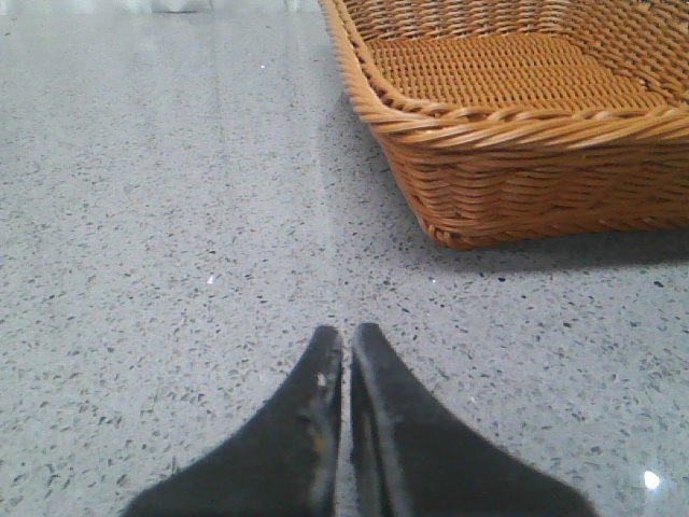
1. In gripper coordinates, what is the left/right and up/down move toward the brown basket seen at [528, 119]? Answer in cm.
right by 5.9 cm / up by 4.7 cm
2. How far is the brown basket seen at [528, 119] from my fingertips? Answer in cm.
approximately 10.6 cm
